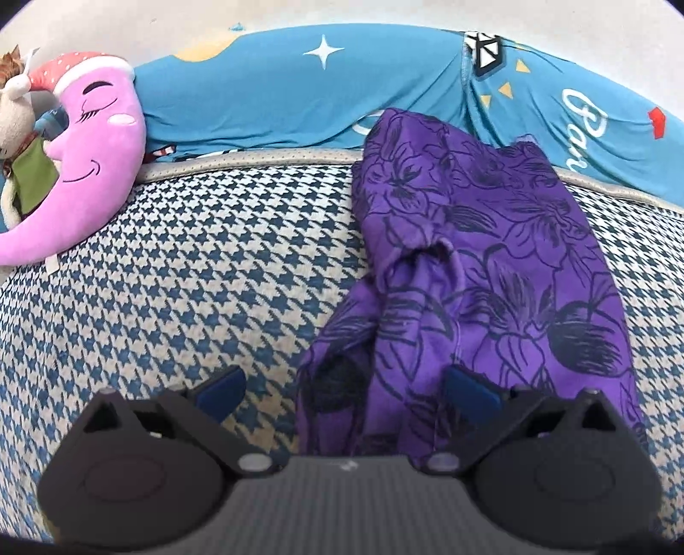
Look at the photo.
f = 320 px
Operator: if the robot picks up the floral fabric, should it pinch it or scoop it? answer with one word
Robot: pinch
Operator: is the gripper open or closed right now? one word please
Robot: open
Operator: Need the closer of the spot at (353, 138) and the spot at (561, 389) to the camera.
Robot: Closer: the spot at (561, 389)
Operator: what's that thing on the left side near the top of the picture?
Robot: it's a pink crescent moon plush with a sleeping face and a red and white hat.
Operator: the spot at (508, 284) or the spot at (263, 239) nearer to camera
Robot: The spot at (508, 284).
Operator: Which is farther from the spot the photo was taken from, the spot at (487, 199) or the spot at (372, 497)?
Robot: It's the spot at (487, 199).
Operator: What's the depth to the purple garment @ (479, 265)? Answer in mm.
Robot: Maybe 186 mm.
